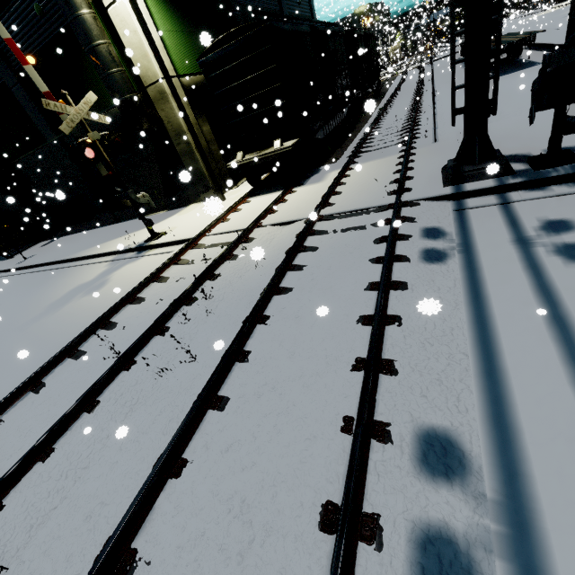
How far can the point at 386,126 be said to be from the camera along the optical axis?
590 inches

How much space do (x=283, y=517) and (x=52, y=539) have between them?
269 cm

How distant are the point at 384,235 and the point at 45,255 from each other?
19.4 meters

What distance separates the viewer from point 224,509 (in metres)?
2.77

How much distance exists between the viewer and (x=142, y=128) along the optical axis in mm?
11891

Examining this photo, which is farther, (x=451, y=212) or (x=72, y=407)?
(x=451, y=212)

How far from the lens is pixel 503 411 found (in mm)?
2830

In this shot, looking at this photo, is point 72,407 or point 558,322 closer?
point 558,322

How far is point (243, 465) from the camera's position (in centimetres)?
306

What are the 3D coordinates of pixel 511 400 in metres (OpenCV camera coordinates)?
(2.25, 1.13, 2.88)

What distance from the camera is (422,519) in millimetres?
2281

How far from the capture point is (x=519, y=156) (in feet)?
22.1

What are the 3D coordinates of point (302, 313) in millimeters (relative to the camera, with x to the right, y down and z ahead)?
(247, 426, 4781)

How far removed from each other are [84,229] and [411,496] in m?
23.4

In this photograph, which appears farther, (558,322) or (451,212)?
(451,212)

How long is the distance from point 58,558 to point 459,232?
7.29 meters

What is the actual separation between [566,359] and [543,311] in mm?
551

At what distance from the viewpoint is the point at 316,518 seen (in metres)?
2.47

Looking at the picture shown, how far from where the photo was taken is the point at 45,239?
71.1 feet

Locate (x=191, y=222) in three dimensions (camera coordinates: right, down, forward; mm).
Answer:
(-3931, -2676, 11812)

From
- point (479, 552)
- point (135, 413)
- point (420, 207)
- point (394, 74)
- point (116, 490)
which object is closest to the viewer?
point (479, 552)

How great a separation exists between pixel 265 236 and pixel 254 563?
6880 millimetres

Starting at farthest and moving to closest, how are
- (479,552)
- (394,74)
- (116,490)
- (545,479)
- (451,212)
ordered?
(394,74), (451,212), (116,490), (545,479), (479,552)
